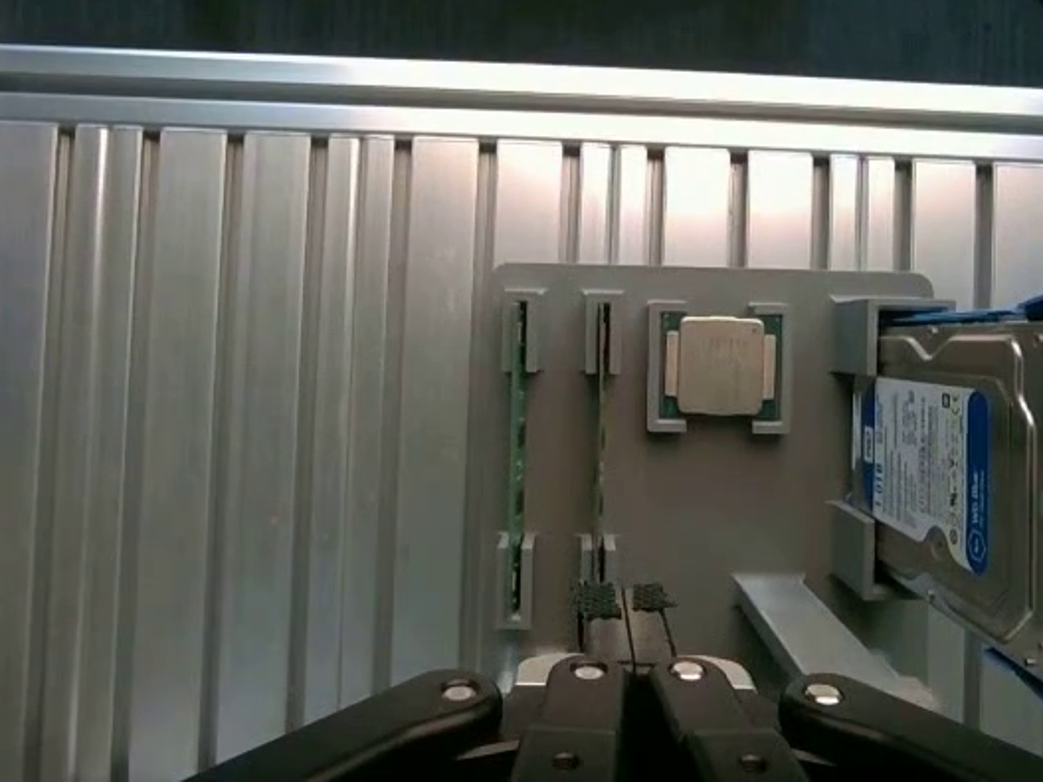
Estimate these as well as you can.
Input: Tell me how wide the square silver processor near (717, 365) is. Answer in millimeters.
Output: around 43 mm
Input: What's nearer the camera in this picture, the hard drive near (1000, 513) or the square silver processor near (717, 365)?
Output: the hard drive
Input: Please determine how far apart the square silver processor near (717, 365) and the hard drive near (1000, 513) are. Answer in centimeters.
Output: around 13.5 cm
